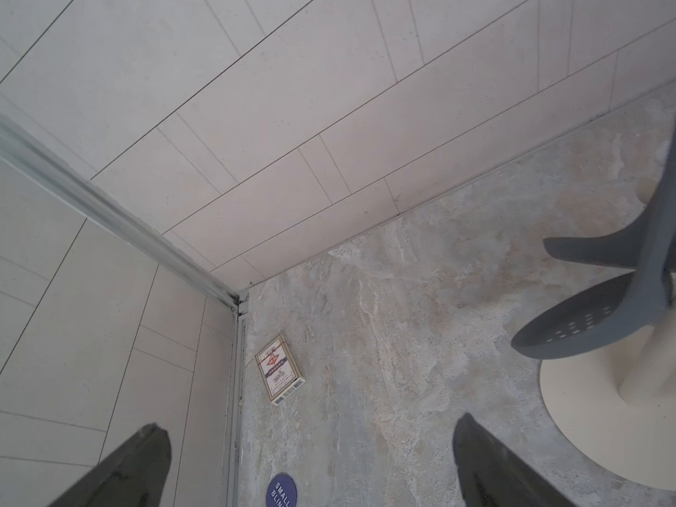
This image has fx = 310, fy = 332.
The small card pack at (278,368): how long? Tell me briefly. Answer: Roughly 8.3 centimeters at its longest.
How wide is the small card pack at (278,368), so I know how far to open the claw? Answer in a sentence. Answer: My estimate is 5.8 centimeters.
how far away is the blue round chip at (281,494) from the camera in this shot
Tell me briefly. Answer: Roughly 40.0 centimeters.
